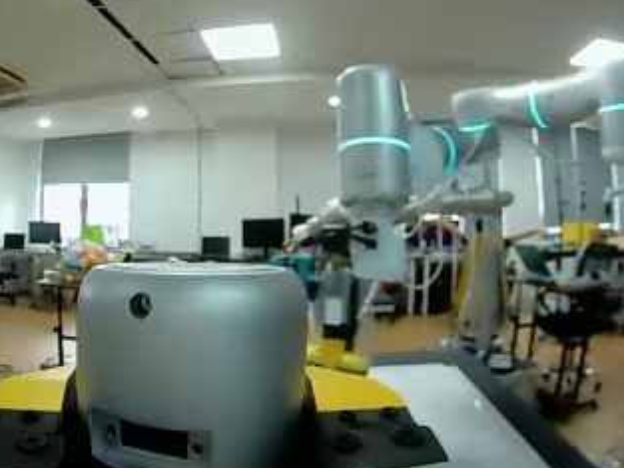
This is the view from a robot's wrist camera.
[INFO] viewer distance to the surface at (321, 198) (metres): 5.33
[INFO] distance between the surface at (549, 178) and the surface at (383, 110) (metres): 5.87
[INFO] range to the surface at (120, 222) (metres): 5.11
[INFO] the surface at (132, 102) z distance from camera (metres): 4.20
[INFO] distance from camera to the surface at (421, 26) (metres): 3.16
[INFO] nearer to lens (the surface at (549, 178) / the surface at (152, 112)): surface at (152, 112)
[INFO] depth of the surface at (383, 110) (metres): 0.53
